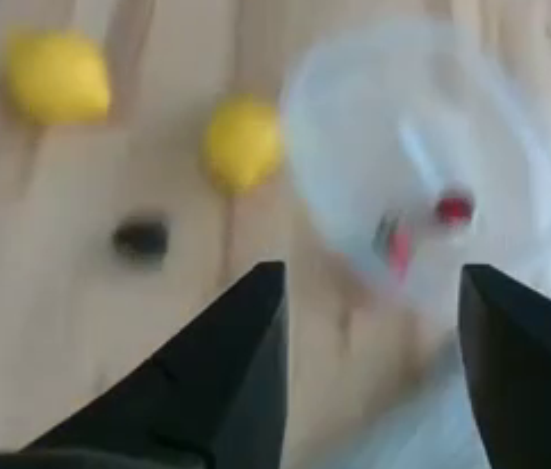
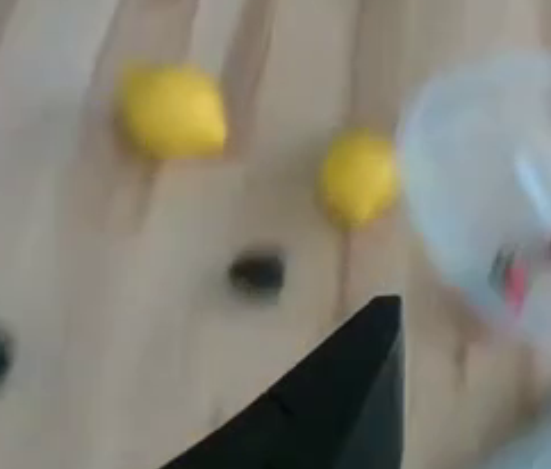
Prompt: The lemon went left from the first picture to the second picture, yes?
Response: no

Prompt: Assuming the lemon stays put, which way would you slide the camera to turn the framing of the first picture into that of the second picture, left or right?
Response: left

